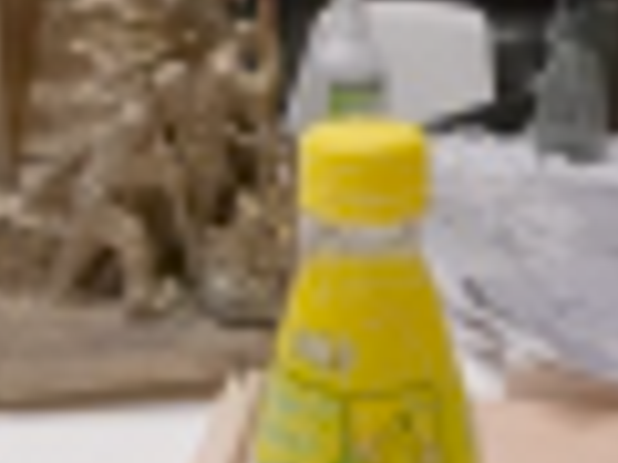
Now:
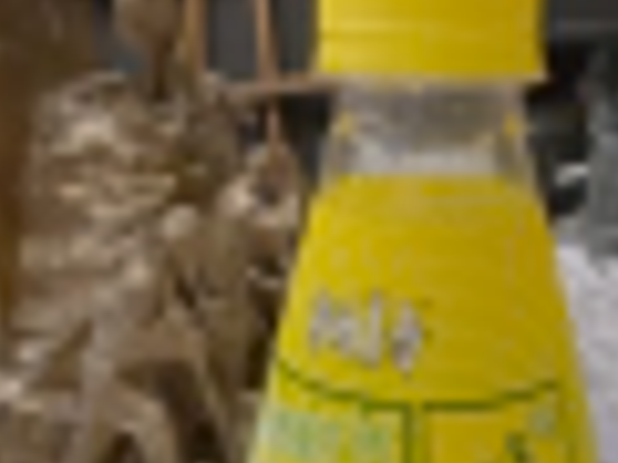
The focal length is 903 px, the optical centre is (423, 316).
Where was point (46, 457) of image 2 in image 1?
[36, 264]
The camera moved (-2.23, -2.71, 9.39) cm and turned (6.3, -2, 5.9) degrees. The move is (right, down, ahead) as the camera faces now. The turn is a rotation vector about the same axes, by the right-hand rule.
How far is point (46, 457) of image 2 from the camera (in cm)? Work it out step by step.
In image 1: (36, 264)
Lens distortion: too large to triangulate
Depth by eye ≈ 50.8 cm
